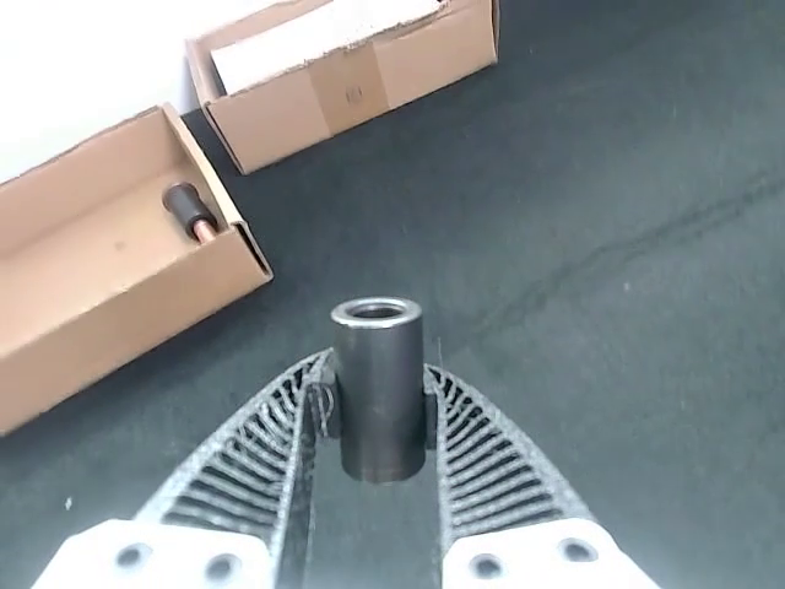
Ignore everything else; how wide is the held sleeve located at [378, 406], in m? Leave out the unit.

0.02

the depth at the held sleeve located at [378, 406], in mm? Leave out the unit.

120

